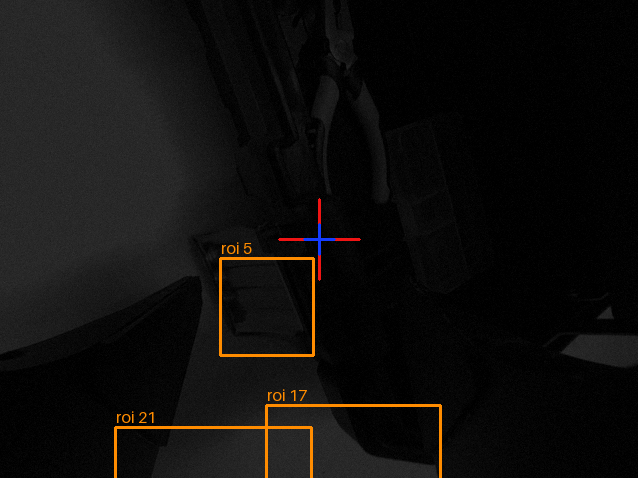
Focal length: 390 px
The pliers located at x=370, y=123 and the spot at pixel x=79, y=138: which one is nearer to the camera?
spot at pixel x=79, y=138
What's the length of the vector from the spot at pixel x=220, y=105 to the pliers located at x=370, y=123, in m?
0.097
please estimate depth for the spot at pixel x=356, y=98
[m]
0.249
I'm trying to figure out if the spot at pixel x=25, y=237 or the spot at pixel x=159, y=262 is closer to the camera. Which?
spot at pixel x=25, y=237
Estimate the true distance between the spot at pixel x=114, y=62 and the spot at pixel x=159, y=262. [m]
0.109
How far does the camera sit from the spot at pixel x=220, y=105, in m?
0.232
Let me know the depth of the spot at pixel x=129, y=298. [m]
0.214
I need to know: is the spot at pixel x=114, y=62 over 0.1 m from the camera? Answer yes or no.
yes
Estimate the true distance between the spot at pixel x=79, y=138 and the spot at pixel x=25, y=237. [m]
0.056
